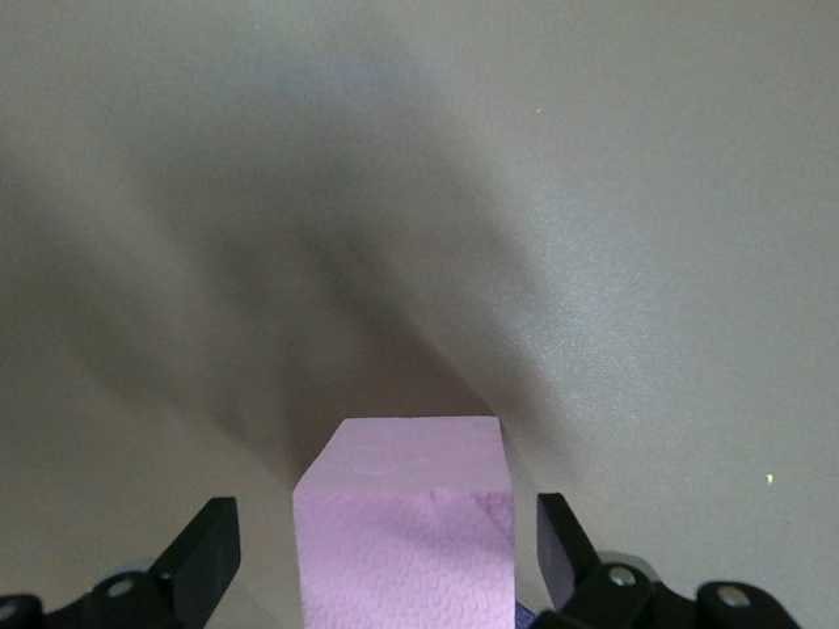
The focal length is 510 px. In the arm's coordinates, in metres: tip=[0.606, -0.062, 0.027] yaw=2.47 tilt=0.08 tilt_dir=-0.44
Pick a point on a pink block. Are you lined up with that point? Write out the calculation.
Pink block: pixel (408, 531)
Spot straight below the gripper: (389, 501)
Error right in the image ≈ 0.009 m
Error up in the image ≈ 0.006 m, ignoring height (the point only appears below the landing spot because of the viewpoint)
Image right, in the arm's axes = (cos(yaw), sin(yaw)) = (cos(2.47), sin(2.47)) = (-0.783, 0.622)
Image up, in the arm's axes = (-sin(yaw), cos(yaw)) = (-0.622, -0.783)
Move = error right × image right + error up × image up = 0.009 × (-0.783, 0.622) + 0.006 × (-0.622, -0.783) = (-0.011, 0.001) m
Target = tip + move = (0.606, -0.062) + (-0.011, 0.001) = (0.595, -0.061) m
Distance to move = √((-0.011)² + 0.001²) = 0.011 m
Lined up (within 0.02 m)? 0.011 < 0.02, so yes
